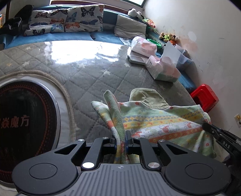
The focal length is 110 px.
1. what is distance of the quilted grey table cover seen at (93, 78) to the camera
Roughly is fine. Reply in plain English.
Depth: 27 centimetres.
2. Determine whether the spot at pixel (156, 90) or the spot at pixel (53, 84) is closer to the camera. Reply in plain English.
Looks like the spot at pixel (53, 84).
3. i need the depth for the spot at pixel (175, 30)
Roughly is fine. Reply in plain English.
152 centimetres.
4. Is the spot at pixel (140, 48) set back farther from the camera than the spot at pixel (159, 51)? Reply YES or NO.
NO
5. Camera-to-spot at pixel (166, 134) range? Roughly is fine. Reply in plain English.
The spot at pixel (166, 134) sits about 20 centimetres away.
